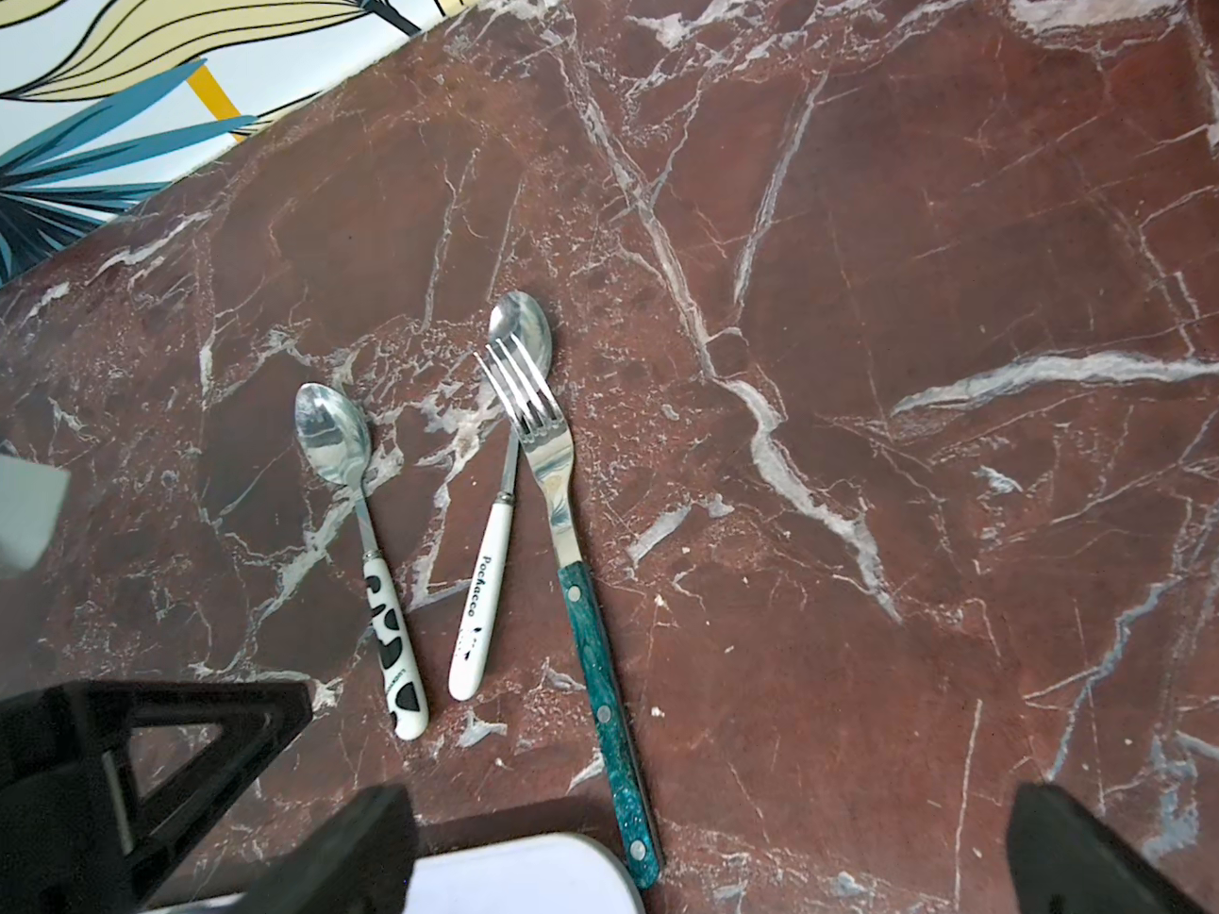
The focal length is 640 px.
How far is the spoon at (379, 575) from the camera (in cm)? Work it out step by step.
Real span ≈ 17.2 cm
Edge pixels: (316, 383), (428, 721)
Apparent span = √((428 − 316)² + (721 − 383)²) = 356 px
Distance from the camera = focal length × real span ÷ apparent span = 640 × 17.2 ÷ 356 = 30.9 cm
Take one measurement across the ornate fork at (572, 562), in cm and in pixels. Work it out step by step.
Real span ≈ 21.3 cm
Edge pixels: (506, 339), (659, 853)
Apparent span = √((659 − 506)² + (853 − 339)²) = 536 px
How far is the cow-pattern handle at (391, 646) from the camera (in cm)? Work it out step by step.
Real span ≈ 8.3 cm
Edge pixels: (369, 558), (415, 737)
Apparent span = √((415 − 369)² + (737 − 558)²) = 185 px
Distance from the camera = focal length × real span ÷ apparent span = 640 × 8.3 ÷ 185 = 28.7 cm
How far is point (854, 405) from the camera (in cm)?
25.5
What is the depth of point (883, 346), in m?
0.257
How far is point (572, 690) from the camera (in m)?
0.267
